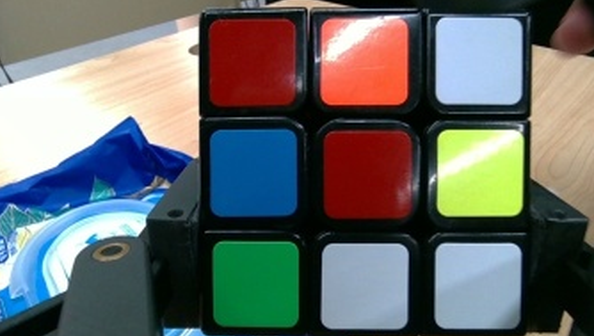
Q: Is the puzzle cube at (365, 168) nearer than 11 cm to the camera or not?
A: Yep.
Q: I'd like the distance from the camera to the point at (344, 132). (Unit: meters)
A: Somewhere near 0.069 m.
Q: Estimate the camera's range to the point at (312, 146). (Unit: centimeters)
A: Depth: 7.0 cm.
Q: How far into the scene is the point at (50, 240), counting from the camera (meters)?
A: Close to 0.183 m.
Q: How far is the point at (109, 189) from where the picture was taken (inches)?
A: I'd estimate 9.5 in.
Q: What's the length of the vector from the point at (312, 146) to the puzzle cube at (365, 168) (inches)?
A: About 0.4 in, straight-line.
